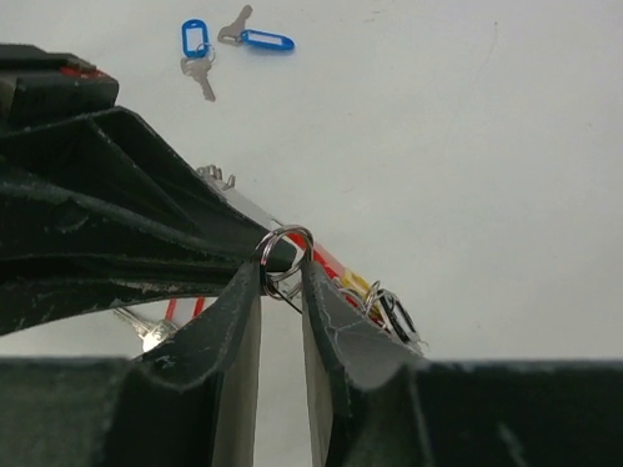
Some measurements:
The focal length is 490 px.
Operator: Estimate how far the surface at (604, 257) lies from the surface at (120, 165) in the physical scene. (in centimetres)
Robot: 35.4 centimetres.
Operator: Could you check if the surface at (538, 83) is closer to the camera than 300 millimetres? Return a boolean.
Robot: False
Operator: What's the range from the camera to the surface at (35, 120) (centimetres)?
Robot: 12.3 centimetres.
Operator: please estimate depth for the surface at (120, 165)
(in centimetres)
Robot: 14.3 centimetres.
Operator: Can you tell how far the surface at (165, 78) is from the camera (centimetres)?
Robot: 40.1 centimetres.
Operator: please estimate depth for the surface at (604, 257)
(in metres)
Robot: 0.366 metres.
